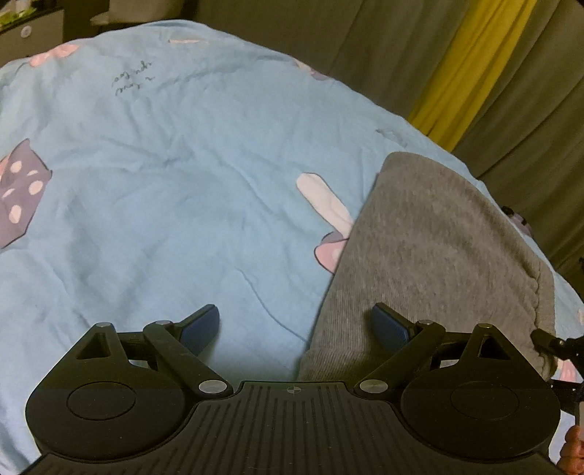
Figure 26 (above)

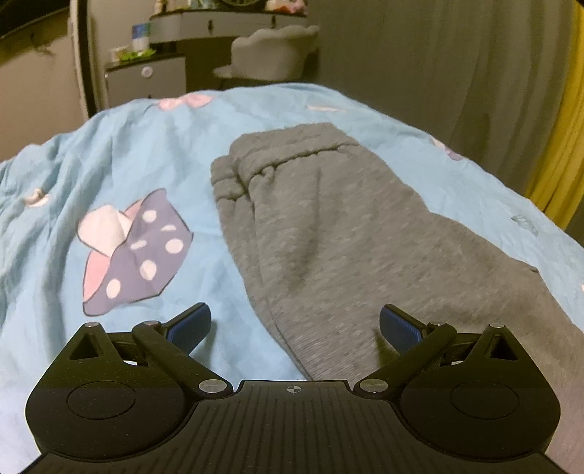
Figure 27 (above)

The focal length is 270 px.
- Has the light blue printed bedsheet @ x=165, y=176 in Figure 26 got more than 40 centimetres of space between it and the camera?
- no
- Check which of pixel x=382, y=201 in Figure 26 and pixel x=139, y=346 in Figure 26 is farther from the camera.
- pixel x=382, y=201 in Figure 26
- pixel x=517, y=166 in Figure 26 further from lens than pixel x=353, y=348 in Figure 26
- yes
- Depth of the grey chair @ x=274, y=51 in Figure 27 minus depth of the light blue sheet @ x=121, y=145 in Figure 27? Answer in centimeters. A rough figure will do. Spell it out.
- seventy-two centimetres
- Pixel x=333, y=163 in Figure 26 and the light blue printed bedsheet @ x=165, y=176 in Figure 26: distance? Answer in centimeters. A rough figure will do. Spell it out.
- eighteen centimetres
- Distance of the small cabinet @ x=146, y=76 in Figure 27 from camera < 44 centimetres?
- no
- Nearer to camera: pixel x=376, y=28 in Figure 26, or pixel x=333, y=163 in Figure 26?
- pixel x=333, y=163 in Figure 26
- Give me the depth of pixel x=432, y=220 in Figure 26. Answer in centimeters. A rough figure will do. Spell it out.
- twenty-two centimetres
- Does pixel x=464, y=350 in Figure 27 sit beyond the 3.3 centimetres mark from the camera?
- yes
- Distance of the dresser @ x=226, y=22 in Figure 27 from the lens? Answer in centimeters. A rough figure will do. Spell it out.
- ninety-eight centimetres
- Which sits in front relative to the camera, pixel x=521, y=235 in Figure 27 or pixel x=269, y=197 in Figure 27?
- pixel x=269, y=197 in Figure 27
